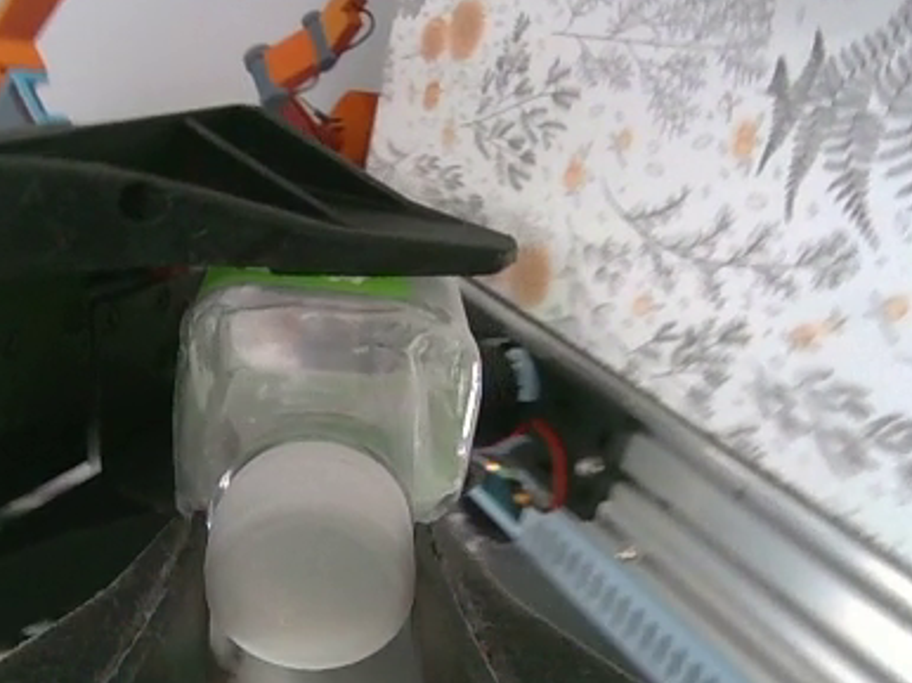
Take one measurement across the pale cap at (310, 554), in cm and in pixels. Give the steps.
Actual size ≈ 3.5 cm
Endpoints: (310, 440), (310, 670)
Apparent size = 670 − 440 = 230 px
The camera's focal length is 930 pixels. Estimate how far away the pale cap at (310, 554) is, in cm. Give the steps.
Depth = focal length × actual size ÷ apparent size = 930 × 3.5 ÷ 230 = 14.2 cm
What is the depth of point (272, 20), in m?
0.73
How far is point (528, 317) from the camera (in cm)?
57.6
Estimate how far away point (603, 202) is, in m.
0.51
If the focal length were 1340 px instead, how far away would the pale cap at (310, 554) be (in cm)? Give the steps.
Depth = focal length × actual size ÷ apparent size = 1340 × 3.5 ÷ 230 = 20.4 cm
